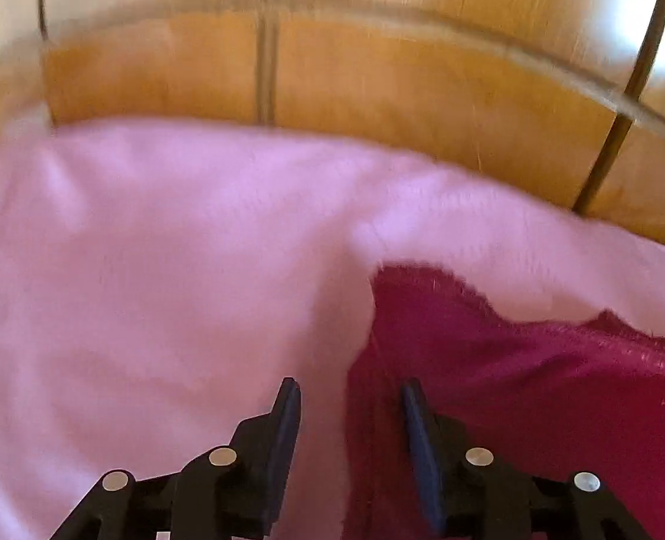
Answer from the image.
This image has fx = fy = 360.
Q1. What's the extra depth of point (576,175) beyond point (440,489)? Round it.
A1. Approximately 10 inches

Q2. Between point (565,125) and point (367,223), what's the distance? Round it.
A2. Approximately 10 inches

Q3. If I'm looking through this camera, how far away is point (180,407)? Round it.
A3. Approximately 6 inches

